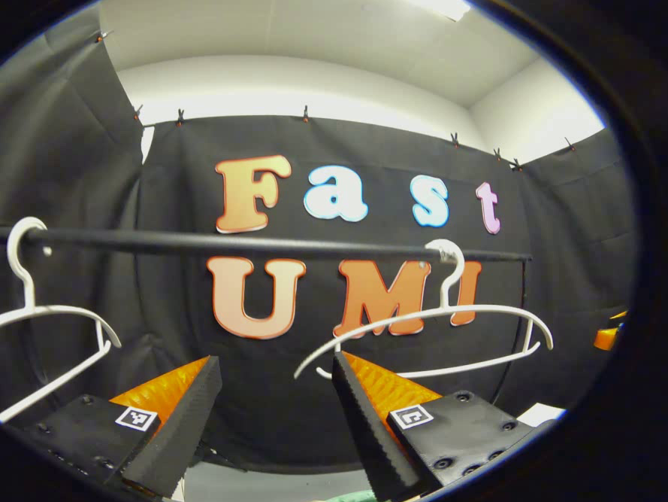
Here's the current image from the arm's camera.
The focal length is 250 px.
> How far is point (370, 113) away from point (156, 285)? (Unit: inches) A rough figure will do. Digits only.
50
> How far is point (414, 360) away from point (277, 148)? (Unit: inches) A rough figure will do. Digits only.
42
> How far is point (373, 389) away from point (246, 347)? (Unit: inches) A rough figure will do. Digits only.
29
